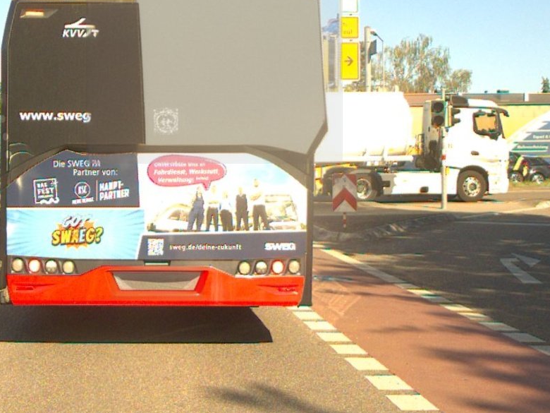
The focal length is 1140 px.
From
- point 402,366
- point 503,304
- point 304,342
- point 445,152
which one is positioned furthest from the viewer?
point 445,152

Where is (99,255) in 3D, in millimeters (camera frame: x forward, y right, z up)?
(8981, -1388, -376)

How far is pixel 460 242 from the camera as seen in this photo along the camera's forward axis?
2229cm

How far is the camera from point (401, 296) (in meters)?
13.6

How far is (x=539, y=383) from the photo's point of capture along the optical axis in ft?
27.4

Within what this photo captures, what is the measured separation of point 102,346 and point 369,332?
253 cm

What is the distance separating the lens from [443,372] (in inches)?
342

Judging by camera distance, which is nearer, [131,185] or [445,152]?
[131,185]

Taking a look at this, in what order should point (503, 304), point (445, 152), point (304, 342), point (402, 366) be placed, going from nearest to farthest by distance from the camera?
point (402, 366) → point (304, 342) → point (503, 304) → point (445, 152)

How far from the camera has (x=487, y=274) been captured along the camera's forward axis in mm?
16360

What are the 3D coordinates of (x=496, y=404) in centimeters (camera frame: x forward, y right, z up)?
(760, 142, -122)

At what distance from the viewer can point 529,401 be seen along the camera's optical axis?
773 centimetres

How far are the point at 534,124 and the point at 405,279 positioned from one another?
42075mm

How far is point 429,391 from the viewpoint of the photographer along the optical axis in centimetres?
794

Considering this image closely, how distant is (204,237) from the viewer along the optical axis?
29.8 feet

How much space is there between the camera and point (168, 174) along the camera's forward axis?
30.7ft

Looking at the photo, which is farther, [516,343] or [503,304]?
[503,304]

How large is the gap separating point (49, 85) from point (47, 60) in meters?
0.19

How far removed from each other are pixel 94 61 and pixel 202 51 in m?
0.86

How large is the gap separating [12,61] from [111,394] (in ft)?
9.31

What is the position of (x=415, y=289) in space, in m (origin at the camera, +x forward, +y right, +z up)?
(14.38, 1.73, -0.97)

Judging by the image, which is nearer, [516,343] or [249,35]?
[249,35]

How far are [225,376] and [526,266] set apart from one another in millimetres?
10404
